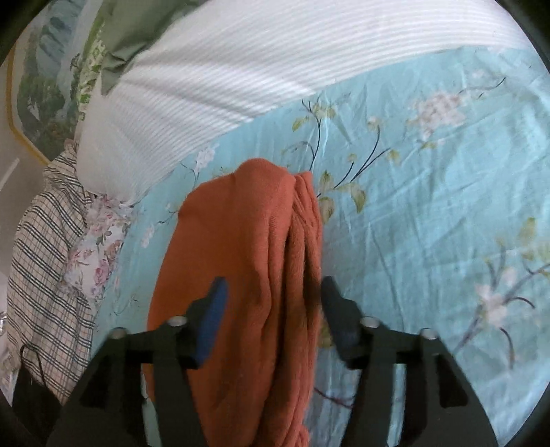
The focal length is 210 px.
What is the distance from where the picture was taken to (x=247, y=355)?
0.104m

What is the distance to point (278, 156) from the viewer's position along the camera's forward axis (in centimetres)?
25.6

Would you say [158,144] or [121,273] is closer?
[158,144]

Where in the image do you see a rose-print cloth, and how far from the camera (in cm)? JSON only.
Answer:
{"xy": [100, 254], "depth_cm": 57.8}

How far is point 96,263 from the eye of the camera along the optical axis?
1.863ft

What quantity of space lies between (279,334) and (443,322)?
97mm

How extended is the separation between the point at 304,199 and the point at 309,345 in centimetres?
10.3

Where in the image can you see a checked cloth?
[47, 261]

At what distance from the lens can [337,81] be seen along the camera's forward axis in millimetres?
257

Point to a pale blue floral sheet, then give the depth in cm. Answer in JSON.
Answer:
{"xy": [429, 213], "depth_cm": 11.4}

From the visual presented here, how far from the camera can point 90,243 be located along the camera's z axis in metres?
0.579

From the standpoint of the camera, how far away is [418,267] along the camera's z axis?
0.108m

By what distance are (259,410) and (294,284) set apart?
0.267ft

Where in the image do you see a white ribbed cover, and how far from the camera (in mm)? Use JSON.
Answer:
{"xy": [248, 69], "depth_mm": 269}

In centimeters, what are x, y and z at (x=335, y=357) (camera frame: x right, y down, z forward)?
(4.1, 8.4, 11.6)

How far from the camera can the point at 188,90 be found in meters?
0.305

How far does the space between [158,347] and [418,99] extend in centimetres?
27.2

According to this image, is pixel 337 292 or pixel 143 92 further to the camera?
pixel 143 92

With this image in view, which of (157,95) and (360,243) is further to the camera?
(157,95)

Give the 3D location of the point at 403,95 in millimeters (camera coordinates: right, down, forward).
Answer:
(141, -145, 165)

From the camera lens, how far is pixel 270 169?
0.568ft
